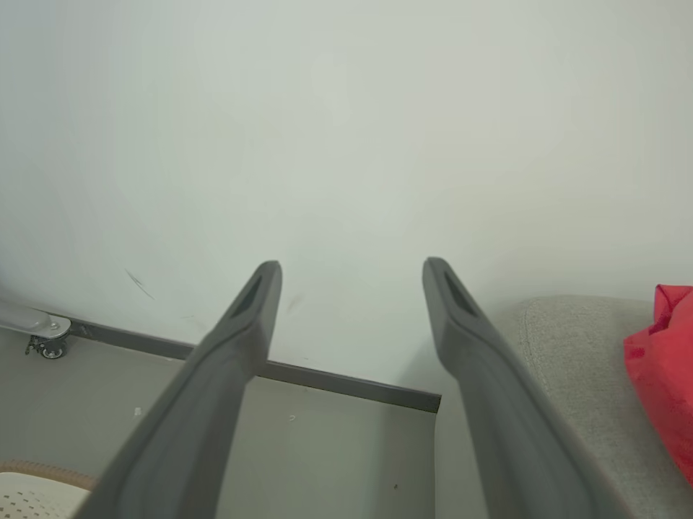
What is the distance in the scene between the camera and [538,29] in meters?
0.291

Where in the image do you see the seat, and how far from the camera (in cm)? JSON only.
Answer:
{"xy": [563, 360], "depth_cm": 29.3}

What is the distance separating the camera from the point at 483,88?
32.6 cm

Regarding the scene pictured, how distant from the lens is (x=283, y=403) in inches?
24.54

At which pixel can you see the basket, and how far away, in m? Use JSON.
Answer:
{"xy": [1, 493], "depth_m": 0.364}

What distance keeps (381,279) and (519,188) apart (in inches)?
7.71

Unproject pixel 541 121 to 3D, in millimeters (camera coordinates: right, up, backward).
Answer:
(181, 128, -331)

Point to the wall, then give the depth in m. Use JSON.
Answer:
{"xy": [333, 130], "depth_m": 0.375}

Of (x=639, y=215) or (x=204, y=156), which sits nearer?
(x=639, y=215)

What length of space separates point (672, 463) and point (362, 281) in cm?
34.0

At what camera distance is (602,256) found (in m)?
0.397

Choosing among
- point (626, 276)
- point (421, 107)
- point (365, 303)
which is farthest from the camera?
point (365, 303)

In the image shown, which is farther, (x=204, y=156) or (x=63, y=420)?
(x=63, y=420)

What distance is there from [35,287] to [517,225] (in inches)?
31.75

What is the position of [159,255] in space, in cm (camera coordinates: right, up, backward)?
(-28.4, 0.7, -53.2)

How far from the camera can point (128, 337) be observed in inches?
26.20

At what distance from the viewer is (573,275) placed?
417 millimetres

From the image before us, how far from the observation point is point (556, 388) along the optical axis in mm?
276

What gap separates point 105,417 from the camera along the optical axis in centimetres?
56.5

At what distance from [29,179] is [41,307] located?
0.297 metres
